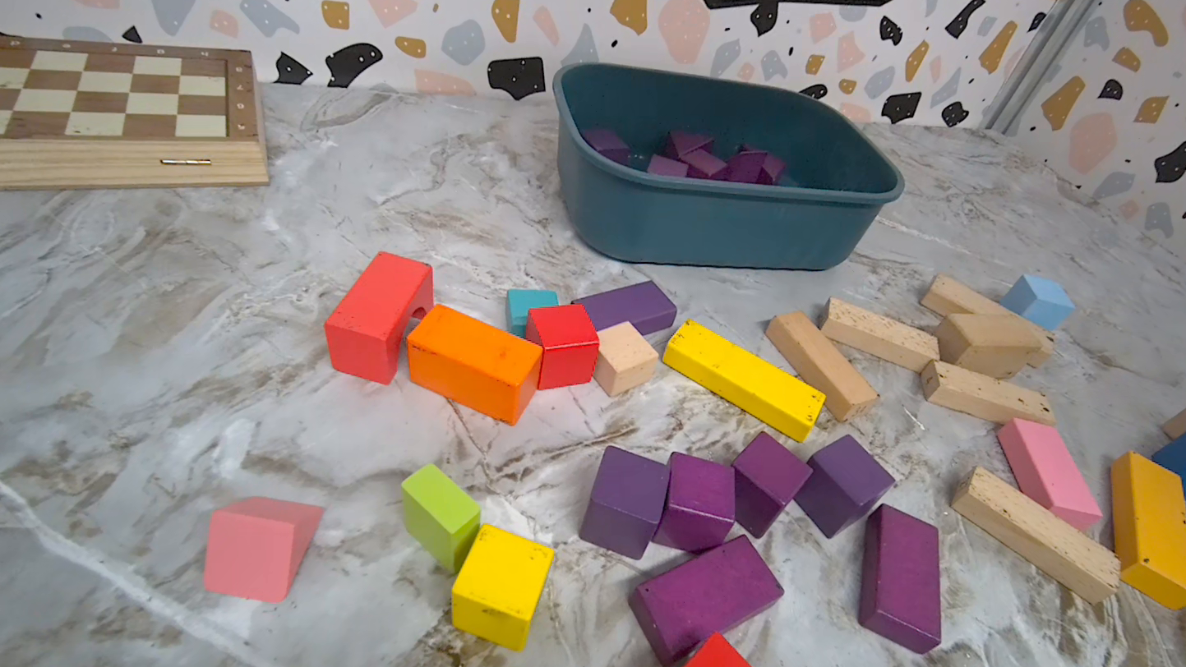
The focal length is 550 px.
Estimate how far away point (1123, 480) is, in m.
0.32
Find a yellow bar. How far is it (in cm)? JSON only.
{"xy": [733, 372], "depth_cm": 31.3}
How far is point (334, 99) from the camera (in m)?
0.45
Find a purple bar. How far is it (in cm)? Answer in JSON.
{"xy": [706, 595], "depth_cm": 22.4}
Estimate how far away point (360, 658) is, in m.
0.20
